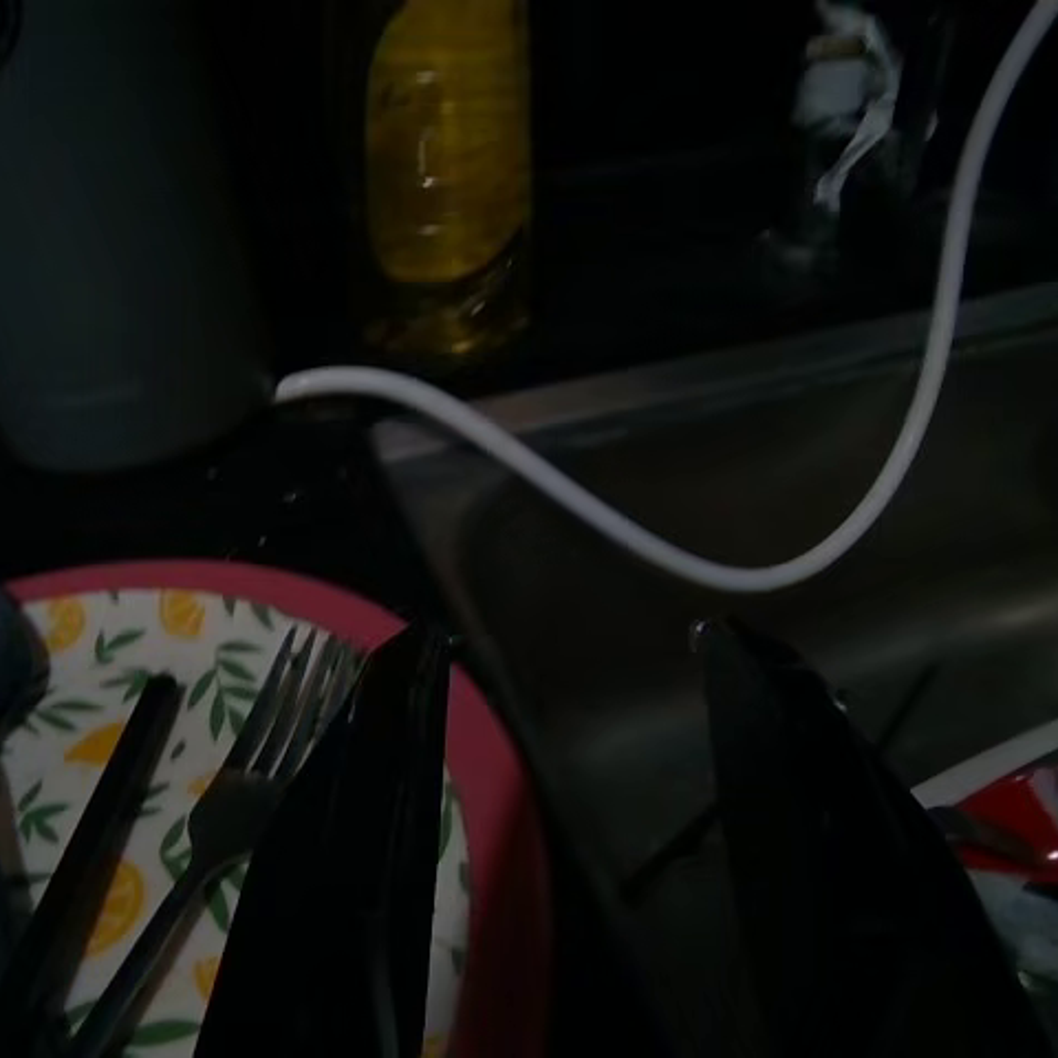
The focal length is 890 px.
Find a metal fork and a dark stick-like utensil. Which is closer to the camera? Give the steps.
Metal fork: at (294, 706), depth ≈ 20.6 cm
Dark stick-like utensil: at (38, 975), depth ≈ 15.4 cm
Comparison: 15.4 < 20.6
Closer to the camera: dark stick-like utensil
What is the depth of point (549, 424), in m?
0.394
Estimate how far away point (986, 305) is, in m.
0.453
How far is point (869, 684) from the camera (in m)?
0.511
